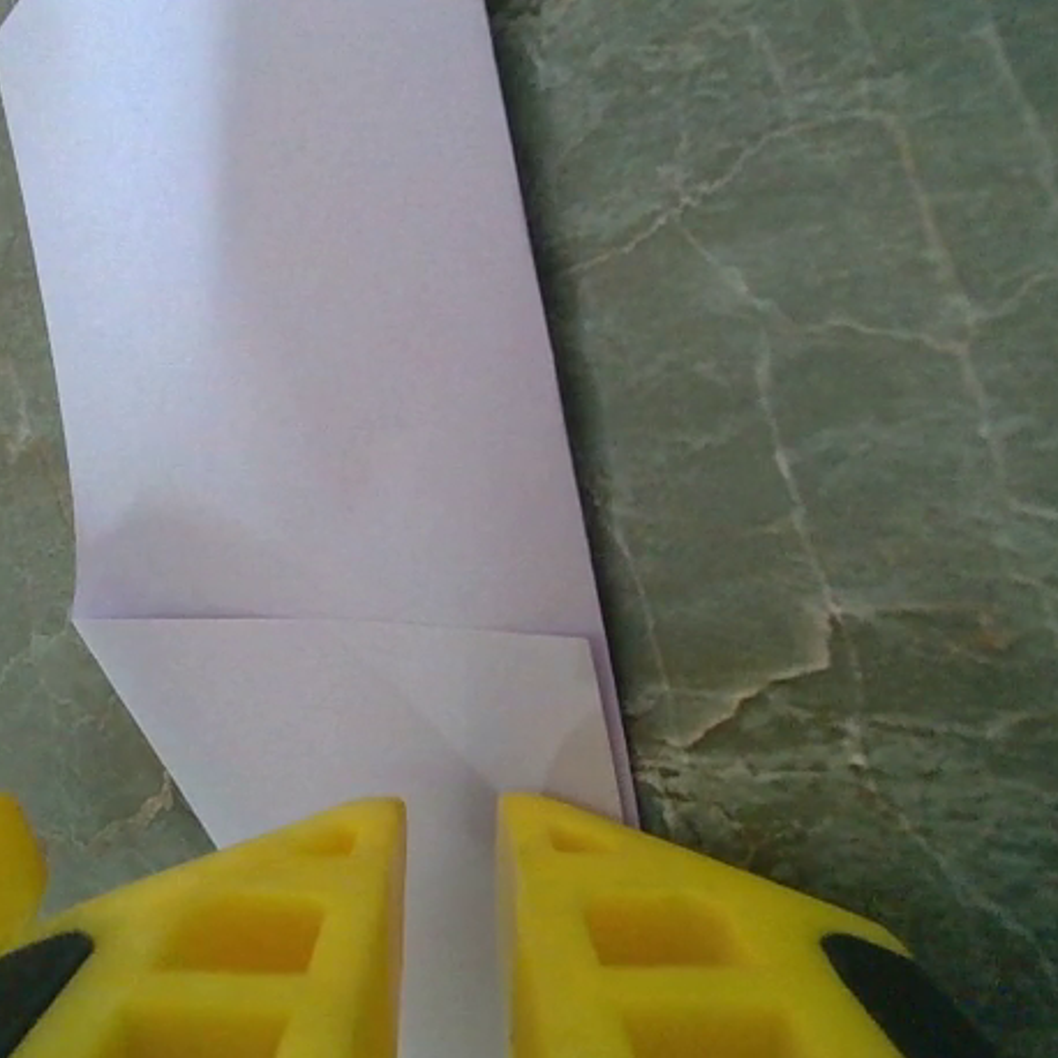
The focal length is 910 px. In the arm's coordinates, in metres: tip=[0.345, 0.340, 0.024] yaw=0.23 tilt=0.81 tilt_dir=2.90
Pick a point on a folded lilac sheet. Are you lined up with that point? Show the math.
Folded lilac sheet: at (306, 345)
Going straight down, the gripper lands at: (482, 824)
Gap right in the picture ~ -0.027 m
Gap up in the picture ~ 0.052 m
Picture right, in the arm's axes = (cos(yaw), sin(yaw)) = (cos(0.23), sin(0.23)) = (0.974, 0.228)
Picture up, in the arm's axes = (-sin(yaw), cos(yaw)) = (-0.228, 0.974)
Move = gap right * picture right + gap up * picture up = -0.027 * (0.974, 0.228) + 0.052 * (-0.228, 0.974) = (-0.038, 0.044) m
Goal = tip + move = (0.345, 0.340) + (-0.038, 0.044) = (0.307, 0.384) m
Distance to move = sqrt((-0.038)**2 + 0.044**2) = 0.058 m
Lined up (within 0.02 m)? 0.058 >= 0.02, so no
